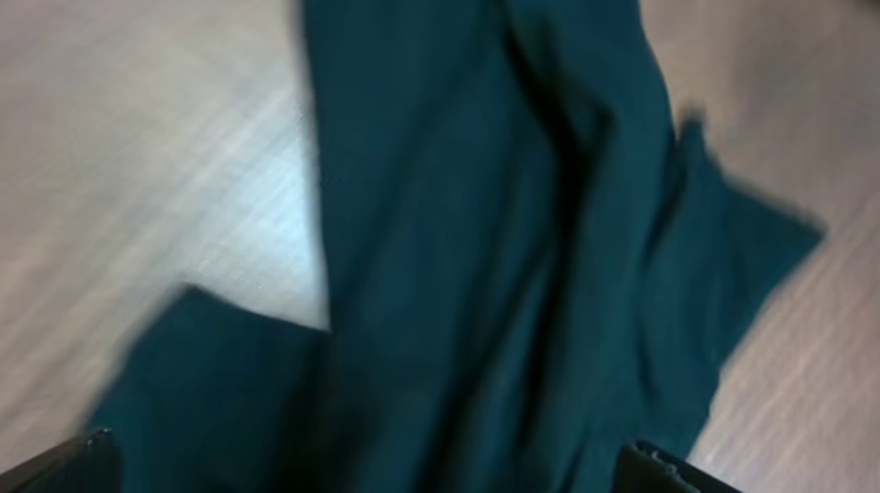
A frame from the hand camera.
Prompt: how far to the dark cloth at pixel (554,264) from the fingertips
Use m. Digits only.
Response: 0.205

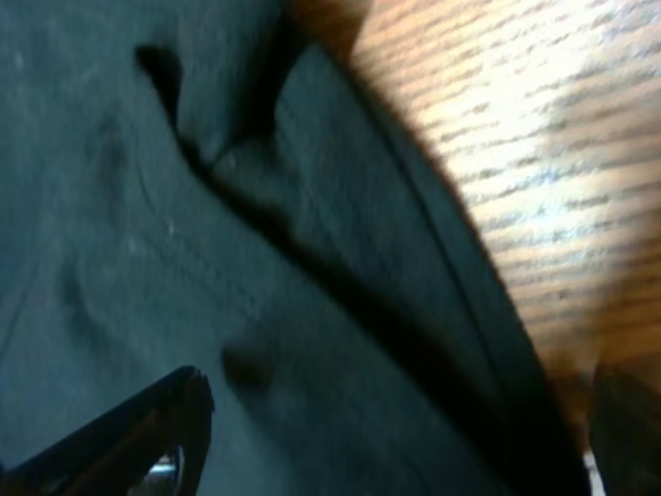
Prompt: how far to the black cloth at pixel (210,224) from the fingertips
Use m. Digits only.
Response: 0.059

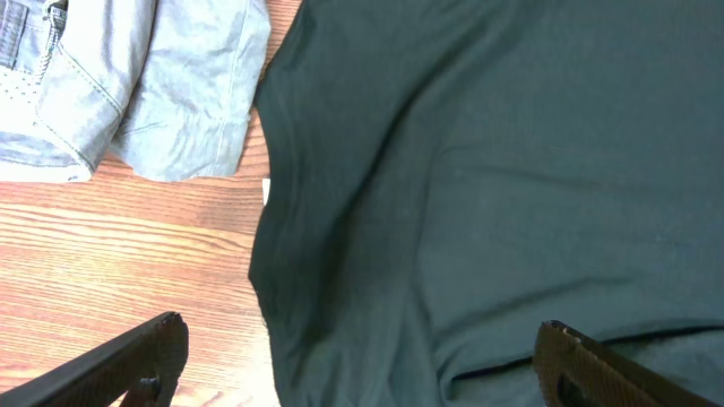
Prompt: how far to the garment at pixel (493,130) from the fingertips
Use m. Digits only.
Response: 0.276

